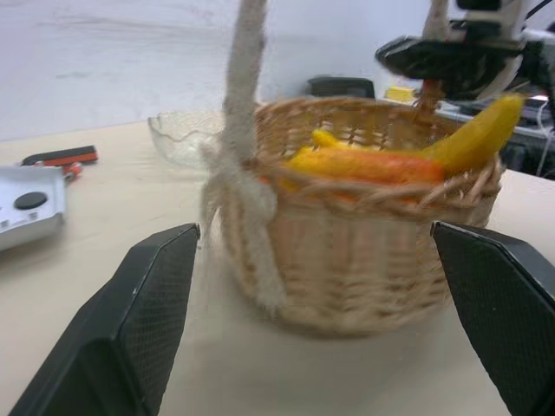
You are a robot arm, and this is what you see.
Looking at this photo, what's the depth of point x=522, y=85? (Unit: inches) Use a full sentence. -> From the lens, point x=522, y=85 is about 9.9in away.
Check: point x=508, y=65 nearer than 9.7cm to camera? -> No.
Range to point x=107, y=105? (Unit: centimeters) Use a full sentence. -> Along the camera's viewing axis, point x=107, y=105 is 66.8cm out.
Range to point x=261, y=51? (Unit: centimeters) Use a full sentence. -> The distance from the camera to point x=261, y=51 is 13.8cm.
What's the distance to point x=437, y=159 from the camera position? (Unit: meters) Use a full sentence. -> The z-distance from the camera to point x=437, y=159 is 0.206m.
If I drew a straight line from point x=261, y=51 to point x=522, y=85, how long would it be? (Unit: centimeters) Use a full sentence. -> As the crow flies, point x=261, y=51 to point x=522, y=85 is 22.1cm.
